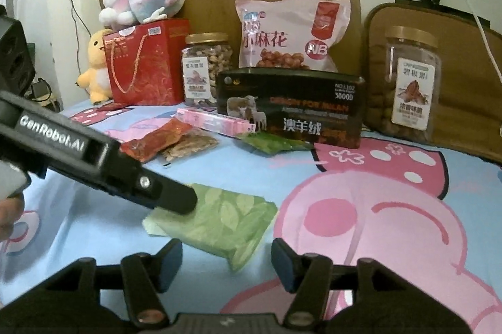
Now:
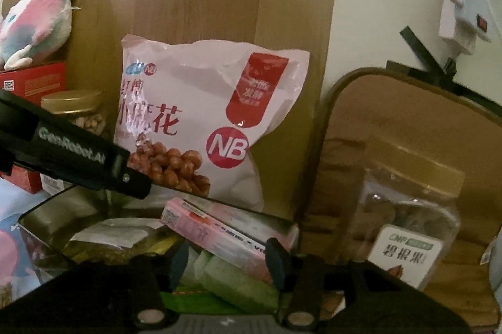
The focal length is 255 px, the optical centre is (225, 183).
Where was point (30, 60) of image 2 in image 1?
[166, 15]
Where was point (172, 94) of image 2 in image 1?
[279, 26]
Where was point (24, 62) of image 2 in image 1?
[164, 16]
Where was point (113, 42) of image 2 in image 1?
[224, 4]
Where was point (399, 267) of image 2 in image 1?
[415, 82]
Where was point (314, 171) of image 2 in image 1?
[367, 67]
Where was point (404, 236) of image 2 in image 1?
[410, 63]
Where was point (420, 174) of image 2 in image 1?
[409, 36]
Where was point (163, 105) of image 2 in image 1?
[276, 32]
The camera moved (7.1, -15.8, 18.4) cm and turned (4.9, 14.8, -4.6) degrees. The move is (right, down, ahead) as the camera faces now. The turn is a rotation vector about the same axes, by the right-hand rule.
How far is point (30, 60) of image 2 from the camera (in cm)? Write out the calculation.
Match in image 1: (166, 15)
Lens distortion: too large to triangulate
Estimated depth ≈ 25.5 cm
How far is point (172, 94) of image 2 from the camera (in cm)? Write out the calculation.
Match in image 1: (279, 26)
Lens distortion: too large to triangulate
Estimated depth ≈ 26.0 cm
